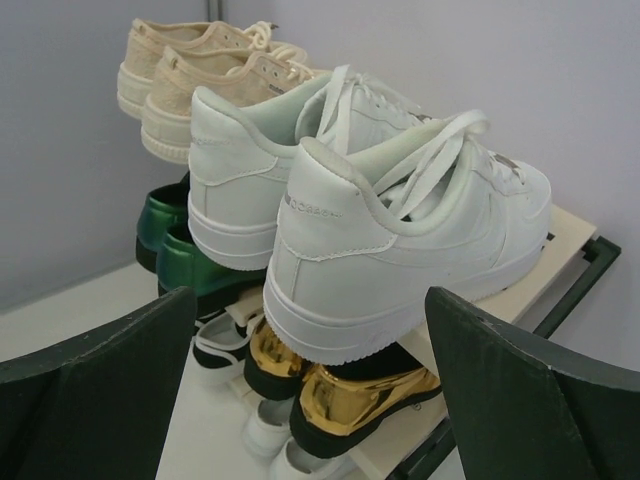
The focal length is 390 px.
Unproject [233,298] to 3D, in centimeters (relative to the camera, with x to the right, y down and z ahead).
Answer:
(-10.8, 6.9, 49.0)

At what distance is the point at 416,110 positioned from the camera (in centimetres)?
31.7

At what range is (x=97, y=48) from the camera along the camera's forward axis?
23.91 inches

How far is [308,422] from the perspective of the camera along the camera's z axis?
14.10 inches

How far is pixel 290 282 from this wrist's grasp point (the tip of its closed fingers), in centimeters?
4.8

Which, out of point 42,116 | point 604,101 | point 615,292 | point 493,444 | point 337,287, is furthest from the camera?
point 42,116

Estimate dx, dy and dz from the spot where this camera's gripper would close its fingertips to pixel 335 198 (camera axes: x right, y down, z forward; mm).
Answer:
(10, -39, 14)

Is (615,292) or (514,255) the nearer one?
(514,255)

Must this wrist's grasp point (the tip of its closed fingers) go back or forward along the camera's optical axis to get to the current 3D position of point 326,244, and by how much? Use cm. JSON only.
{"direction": "forward", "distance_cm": 2.7}

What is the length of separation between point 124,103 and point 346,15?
0.298m

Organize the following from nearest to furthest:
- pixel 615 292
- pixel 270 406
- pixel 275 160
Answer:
pixel 275 160
pixel 615 292
pixel 270 406

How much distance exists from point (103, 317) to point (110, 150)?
307 mm

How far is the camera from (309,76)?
1.316ft

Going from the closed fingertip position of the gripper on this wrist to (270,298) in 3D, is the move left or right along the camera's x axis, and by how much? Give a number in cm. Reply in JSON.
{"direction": "left", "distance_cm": 2.3}

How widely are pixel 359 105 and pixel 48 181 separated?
64.8 centimetres

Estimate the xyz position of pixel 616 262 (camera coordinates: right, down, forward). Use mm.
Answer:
(284, 18, 371)

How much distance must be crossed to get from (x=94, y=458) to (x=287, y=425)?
48.1cm

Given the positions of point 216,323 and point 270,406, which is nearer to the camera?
point 270,406

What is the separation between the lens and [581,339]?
0.426 m

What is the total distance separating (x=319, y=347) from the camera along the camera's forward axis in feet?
0.692

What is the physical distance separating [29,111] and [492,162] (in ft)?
2.206

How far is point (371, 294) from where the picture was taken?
0.195 meters

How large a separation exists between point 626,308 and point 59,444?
18.46 inches

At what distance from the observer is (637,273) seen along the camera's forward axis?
1.188ft

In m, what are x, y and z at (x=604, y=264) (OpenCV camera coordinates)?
(0.259, 0.019, 0.352)

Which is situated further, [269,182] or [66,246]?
[66,246]

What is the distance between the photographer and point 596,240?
36.1 centimetres
